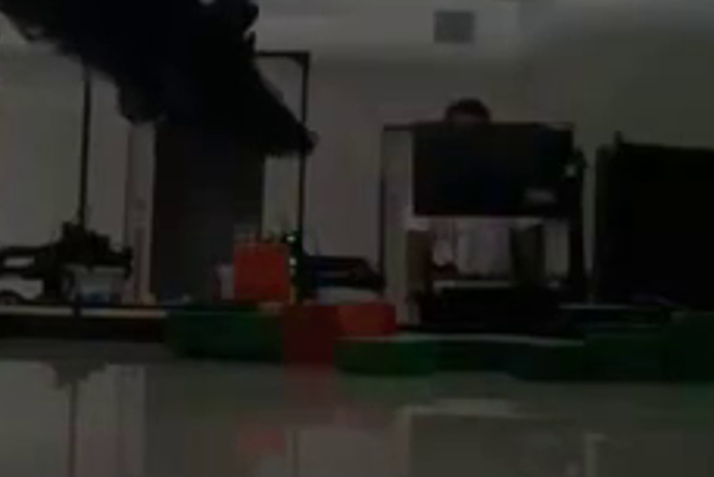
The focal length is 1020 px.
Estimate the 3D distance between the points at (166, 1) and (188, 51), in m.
0.079
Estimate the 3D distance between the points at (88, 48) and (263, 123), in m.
0.101
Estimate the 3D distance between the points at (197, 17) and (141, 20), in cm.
6.4
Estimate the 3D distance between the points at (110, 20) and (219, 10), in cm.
7.9
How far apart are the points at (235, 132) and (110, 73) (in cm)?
7.5
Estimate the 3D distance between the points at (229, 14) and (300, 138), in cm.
10.7
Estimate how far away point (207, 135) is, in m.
0.599
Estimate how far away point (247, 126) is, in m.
0.550
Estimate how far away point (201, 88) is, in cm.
48.0
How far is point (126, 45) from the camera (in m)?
0.537
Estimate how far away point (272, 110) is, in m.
0.556
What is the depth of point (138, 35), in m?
0.537
